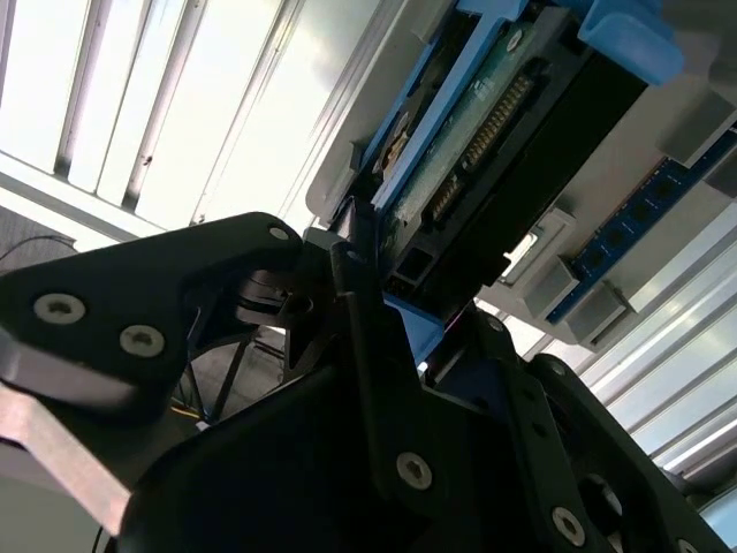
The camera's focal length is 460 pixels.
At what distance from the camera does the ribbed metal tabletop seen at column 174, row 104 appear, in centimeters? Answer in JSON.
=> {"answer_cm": 24.1}
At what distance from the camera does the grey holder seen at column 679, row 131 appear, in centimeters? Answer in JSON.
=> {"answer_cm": 22.8}
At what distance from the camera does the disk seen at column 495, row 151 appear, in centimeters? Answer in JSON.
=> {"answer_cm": 10.3}
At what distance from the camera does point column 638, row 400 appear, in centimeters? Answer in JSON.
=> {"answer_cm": 34.4}
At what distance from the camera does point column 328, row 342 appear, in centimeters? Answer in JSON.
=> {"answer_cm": 9.3}
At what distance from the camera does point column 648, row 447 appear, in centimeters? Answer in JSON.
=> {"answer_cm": 37.1}
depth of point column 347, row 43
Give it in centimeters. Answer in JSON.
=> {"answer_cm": 22.3}
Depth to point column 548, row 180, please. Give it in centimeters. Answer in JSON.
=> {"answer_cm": 10.1}
